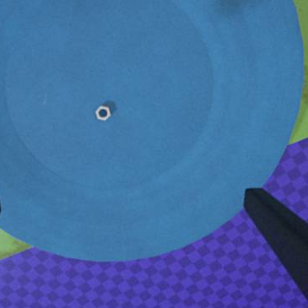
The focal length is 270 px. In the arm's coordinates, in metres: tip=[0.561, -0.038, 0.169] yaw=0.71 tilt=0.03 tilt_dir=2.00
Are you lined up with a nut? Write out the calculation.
Nut: pixel (100, 116)
Spot straight below the gripper: (118, 121)
Offset right in the image ≈ -0.013 m
Offset up in the image ≈ 0.006 m
Image right, in the arm's axes = (cos(yaw), sin(yaw)) = (cos(0.71), sin(0.71)) = (0.758, 0.652)
Image up, in the arm's axes = (-sin(yaw), cos(yaw)) = (-0.652, 0.758)
Move = offset right × image right + offset up × image up = -0.013 × (0.758, 0.652) + 0.006 × (-0.652, 0.758) = (-0.014, -0.004) m
Target = tip + move = (0.561, -0.038) + (-0.014, -0.004) = (0.547, -0.042) m
Length of the move = √((-0.014)² + (-0.004)²) = 0.015 m
Lined up (within 0.02 m)? 0.015 < 0.02, so yes
